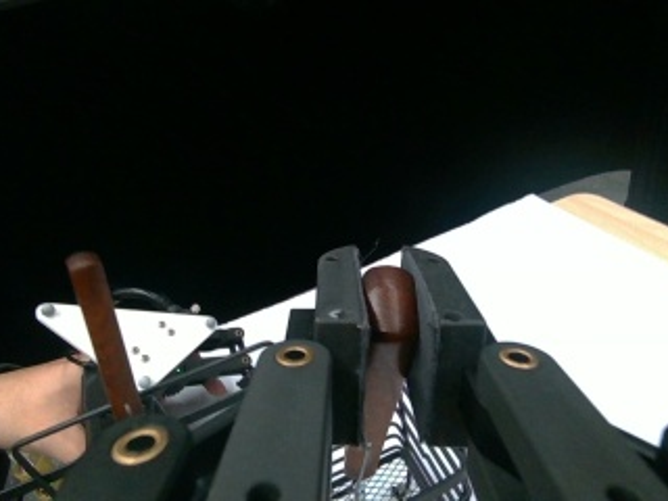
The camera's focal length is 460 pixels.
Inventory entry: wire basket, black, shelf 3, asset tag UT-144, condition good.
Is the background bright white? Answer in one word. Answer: No
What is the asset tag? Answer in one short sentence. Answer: The asset tag is UT-144.
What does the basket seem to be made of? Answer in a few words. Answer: Black metal wire
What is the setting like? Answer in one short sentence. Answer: It is a workspace with a white surface against a dark background.
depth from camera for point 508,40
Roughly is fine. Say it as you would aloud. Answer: One hundred one centimetres
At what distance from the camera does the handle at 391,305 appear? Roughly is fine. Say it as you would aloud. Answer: Nine centimetres
